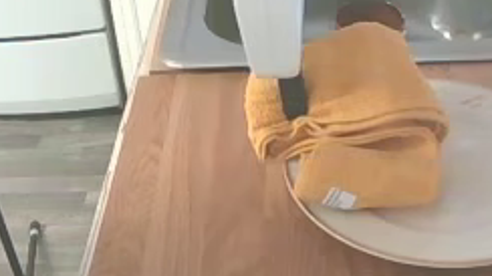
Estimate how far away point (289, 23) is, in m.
0.573
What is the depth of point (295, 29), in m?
0.575
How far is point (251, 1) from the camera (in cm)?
57.5
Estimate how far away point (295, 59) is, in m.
0.586
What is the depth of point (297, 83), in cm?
69.4
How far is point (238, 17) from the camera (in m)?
0.579
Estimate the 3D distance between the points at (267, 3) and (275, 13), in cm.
0.9
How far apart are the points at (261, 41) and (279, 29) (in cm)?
1.7
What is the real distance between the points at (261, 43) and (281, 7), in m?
0.032
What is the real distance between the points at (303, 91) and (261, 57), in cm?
12.4
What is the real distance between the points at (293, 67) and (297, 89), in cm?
11.1
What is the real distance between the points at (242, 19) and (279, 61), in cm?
4.2
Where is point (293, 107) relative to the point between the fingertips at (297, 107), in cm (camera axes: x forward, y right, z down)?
-1.2, -0.5, -0.1
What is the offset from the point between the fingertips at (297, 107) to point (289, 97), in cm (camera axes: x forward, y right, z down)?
-2.0, -1.0, -1.0
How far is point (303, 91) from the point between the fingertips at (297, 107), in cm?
3.2
